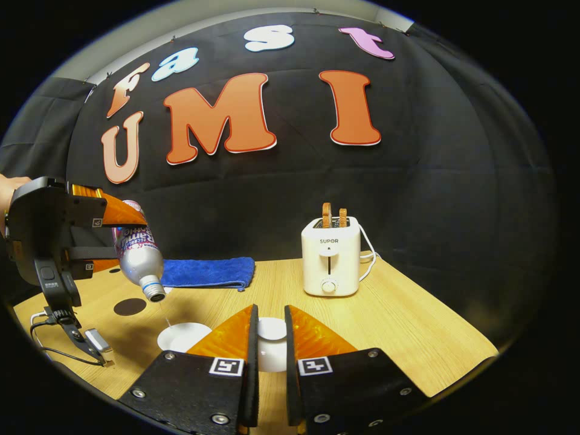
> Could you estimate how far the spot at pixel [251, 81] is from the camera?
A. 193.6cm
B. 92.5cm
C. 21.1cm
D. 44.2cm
D.
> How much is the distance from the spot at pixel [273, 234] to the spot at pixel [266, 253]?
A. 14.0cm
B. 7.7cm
B.
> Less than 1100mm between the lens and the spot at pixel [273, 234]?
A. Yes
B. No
A.
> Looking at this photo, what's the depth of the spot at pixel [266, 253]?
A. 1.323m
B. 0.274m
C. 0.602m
C.
